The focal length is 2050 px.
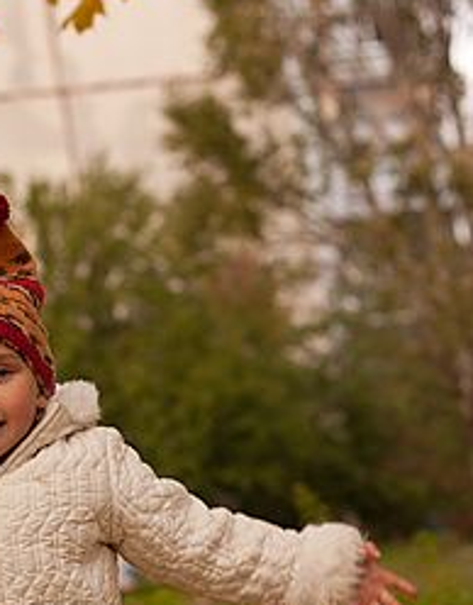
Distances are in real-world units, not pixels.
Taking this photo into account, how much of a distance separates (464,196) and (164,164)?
904 cm

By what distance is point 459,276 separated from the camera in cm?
1563

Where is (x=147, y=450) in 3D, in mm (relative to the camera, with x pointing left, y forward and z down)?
(695, 16009, 1154)

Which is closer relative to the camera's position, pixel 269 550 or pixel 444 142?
pixel 269 550

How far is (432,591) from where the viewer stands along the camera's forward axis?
6812 mm

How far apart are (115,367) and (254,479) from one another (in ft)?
5.36

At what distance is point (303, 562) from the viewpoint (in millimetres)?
3014

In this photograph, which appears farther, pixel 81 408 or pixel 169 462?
pixel 169 462

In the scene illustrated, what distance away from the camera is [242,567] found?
9.97ft

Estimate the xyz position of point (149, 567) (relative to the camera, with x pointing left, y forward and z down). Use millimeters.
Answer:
(130, 3078, 400)

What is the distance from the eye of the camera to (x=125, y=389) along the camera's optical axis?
51.7ft

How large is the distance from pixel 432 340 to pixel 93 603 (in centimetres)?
1286

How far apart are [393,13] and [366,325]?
2899mm

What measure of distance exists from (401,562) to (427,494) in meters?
9.18

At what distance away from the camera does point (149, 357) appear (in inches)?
641

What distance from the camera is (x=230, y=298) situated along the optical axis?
18.0 meters

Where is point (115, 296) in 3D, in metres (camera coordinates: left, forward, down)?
(0.99, 16.74, -0.05)

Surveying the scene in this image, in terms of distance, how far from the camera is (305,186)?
18.7 metres

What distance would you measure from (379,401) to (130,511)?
49.7 ft

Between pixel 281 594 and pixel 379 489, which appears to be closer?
pixel 281 594

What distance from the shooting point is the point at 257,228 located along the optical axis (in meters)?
18.3
